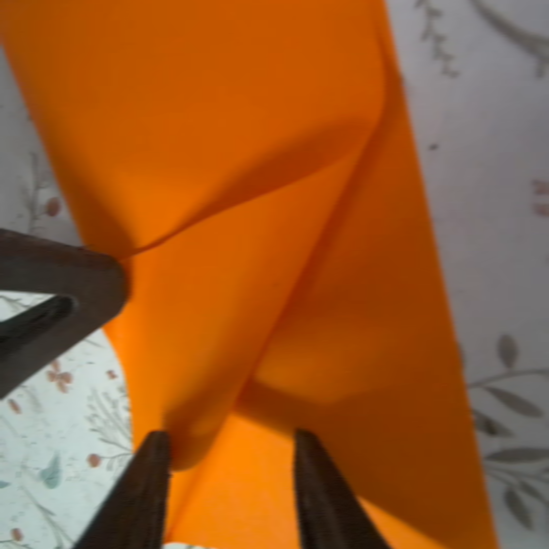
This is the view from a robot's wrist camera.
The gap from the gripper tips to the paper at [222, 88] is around 3.5in.
